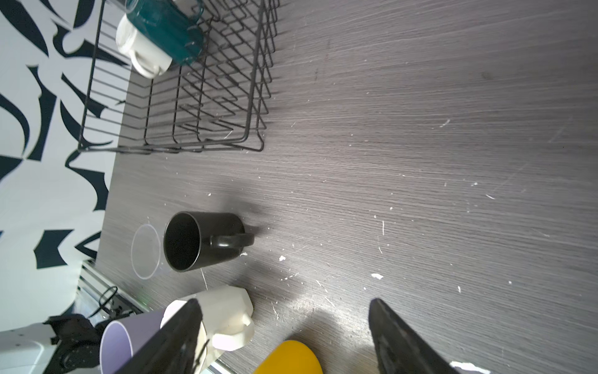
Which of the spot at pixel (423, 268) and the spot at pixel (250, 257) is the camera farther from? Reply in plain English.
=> Farther: the spot at pixel (250, 257)
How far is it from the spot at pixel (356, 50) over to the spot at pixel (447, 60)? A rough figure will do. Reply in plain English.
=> approx 5 inches
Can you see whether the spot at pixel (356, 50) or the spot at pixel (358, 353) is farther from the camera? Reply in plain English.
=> Probably the spot at pixel (356, 50).
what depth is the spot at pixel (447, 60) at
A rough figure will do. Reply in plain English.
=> Close to 10 inches.
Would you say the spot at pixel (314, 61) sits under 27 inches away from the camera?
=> yes
